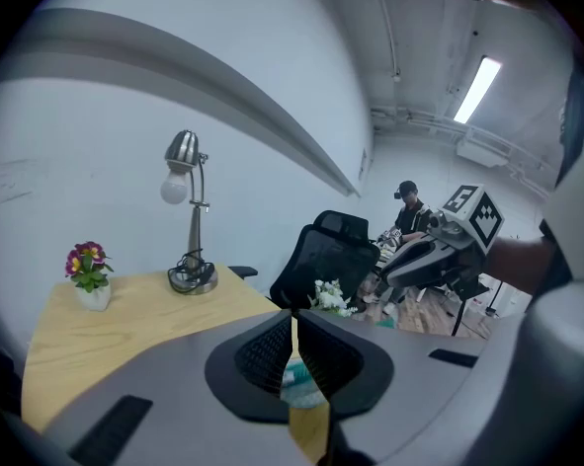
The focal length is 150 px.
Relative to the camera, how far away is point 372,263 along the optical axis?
757 millimetres

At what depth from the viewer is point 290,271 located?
91.9cm

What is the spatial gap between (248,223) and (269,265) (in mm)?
449

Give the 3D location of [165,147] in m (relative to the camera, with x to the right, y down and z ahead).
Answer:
(-0.491, -0.333, 0.431)

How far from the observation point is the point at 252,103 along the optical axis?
0.62 meters

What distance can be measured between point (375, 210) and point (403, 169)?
1.12 metres

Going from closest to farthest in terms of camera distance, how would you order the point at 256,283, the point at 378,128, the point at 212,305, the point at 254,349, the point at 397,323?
the point at 254,349 → the point at 212,305 → the point at 256,283 → the point at 397,323 → the point at 378,128

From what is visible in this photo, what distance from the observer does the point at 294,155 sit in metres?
1.10

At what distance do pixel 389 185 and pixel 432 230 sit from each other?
337.2 centimetres

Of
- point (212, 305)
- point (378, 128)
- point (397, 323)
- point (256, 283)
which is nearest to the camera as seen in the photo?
point (212, 305)

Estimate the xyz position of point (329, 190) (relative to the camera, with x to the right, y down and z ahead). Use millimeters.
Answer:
(484, -558, 1855)

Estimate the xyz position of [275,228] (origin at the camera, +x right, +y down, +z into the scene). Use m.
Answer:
(-0.131, -0.035, 1.152)

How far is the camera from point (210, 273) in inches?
16.27

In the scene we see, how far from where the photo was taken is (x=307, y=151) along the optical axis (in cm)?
121.0

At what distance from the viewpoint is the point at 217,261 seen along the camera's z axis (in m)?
0.79

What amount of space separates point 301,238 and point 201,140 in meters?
0.81

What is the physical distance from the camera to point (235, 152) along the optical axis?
698 mm

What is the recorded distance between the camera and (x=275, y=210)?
1097 mm

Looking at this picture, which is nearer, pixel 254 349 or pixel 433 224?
pixel 254 349

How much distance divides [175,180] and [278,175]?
0.87m

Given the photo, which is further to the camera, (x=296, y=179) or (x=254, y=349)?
(x=296, y=179)

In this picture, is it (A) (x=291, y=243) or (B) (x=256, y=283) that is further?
(A) (x=291, y=243)

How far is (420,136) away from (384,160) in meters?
1.02
